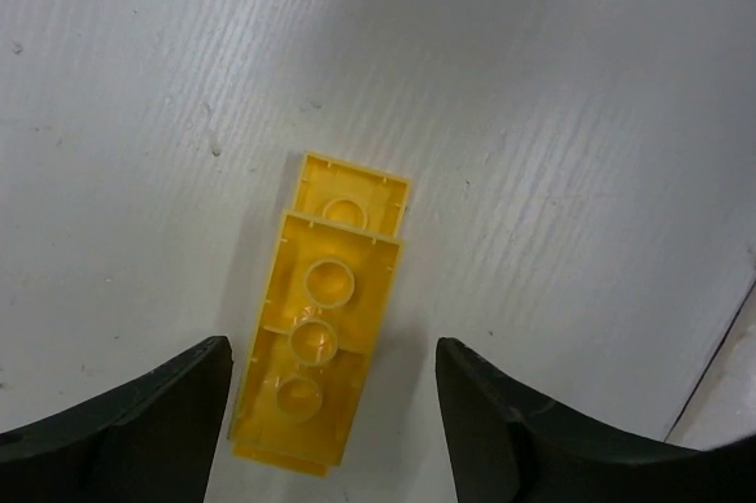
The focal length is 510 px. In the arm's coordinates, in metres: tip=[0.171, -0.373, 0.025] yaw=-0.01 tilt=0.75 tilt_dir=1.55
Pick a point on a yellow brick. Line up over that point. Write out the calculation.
Yellow brick: at (318, 326)
Spot straight below the gripper: (339, 349)
Offset right in the picture: about -0.004 m
Offset up in the picture: about 0.010 m
Picture right, in the arm's axes = (cos(yaw), sin(yaw)) = (cos(-0.01), sin(-0.01)) = (1.000, -0.010)
Picture up, in the arm's axes = (-sin(yaw), cos(yaw)) = (0.010, 1.000)
Move = offset right * picture right + offset up * picture up = -0.004 * (1.000, -0.010) + 0.010 * (0.010, 1.000) = (-0.004, 0.010) m
Target = tip + move = (0.171, -0.373) + (-0.004, 0.010) = (0.167, -0.363) m
Length of the move = sqrt((-0.004)^2 + 0.010^2) = 0.011 m
Lined up to begin with (within 0.02 m)? 0.011 < 0.02, so yes
